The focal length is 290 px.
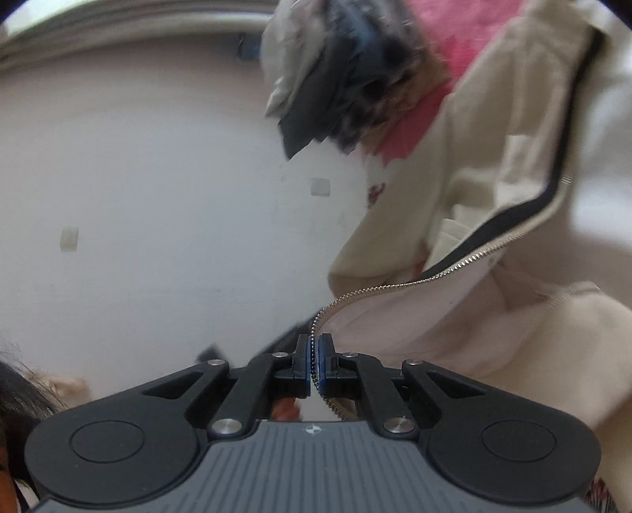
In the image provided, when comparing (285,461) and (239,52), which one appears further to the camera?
(239,52)

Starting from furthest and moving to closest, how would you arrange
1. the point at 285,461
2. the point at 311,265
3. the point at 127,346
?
the point at 311,265
the point at 127,346
the point at 285,461

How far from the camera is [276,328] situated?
1.096m

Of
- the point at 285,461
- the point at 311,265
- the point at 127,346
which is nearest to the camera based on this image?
the point at 285,461

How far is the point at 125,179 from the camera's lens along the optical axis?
0.957 m

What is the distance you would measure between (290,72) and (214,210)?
0.823 metres

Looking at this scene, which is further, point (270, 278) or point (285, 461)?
point (270, 278)

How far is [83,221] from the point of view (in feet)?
2.895

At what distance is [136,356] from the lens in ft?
2.984

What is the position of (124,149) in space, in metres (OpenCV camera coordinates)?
(-0.778, -0.506, 0.963)

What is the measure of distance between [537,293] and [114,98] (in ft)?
5.138

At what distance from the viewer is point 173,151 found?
1.030m

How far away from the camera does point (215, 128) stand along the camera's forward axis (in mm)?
1091

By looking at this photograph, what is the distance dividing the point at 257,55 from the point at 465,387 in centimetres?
147.3

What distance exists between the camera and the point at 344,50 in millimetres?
245

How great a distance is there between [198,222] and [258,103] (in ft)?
1.976

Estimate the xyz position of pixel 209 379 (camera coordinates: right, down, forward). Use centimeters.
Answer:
(-2.9, 3.0, 7.7)

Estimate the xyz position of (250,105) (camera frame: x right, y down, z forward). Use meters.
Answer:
(-0.280, -0.739, 1.141)

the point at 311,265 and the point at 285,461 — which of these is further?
the point at 311,265

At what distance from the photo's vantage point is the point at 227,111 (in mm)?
1110

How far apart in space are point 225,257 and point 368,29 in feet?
3.051

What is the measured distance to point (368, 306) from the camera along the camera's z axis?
145 millimetres

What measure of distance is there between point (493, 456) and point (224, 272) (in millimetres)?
1074
